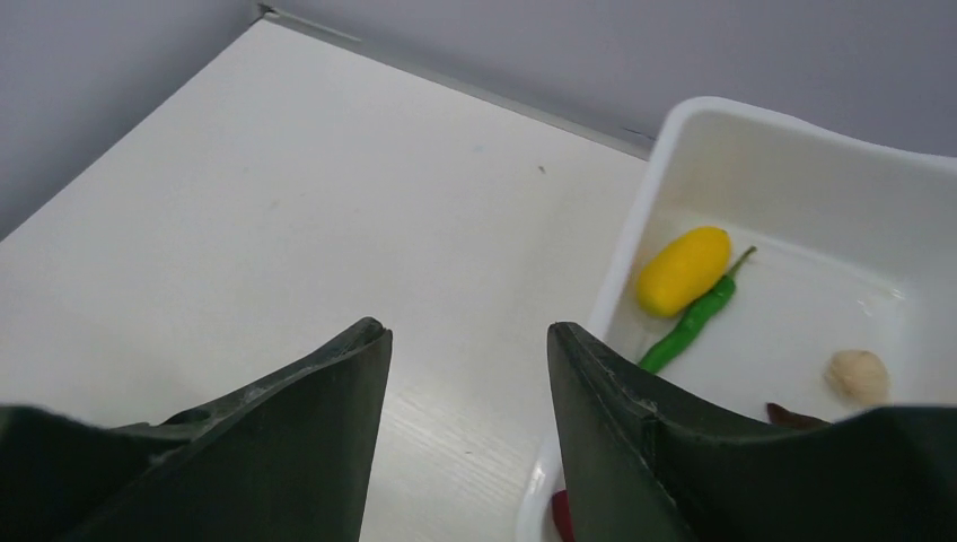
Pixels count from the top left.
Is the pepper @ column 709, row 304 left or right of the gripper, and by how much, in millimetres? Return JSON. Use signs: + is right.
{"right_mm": 229}
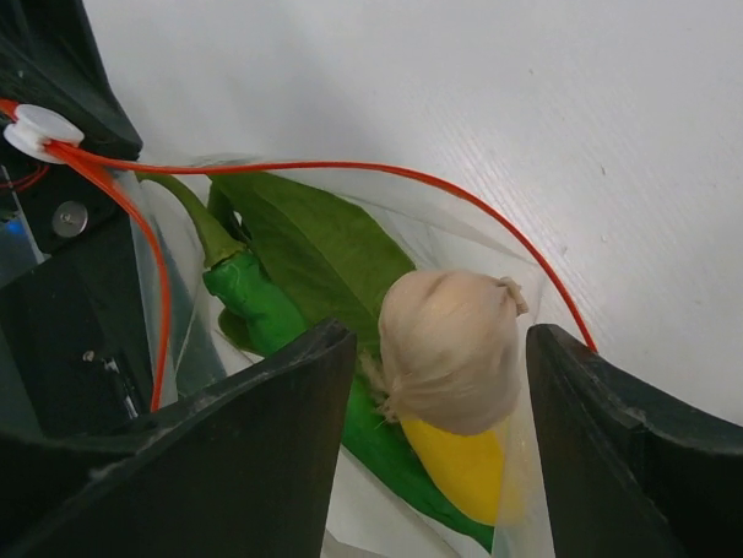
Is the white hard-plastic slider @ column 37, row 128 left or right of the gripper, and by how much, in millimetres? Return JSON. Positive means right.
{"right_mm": -106}
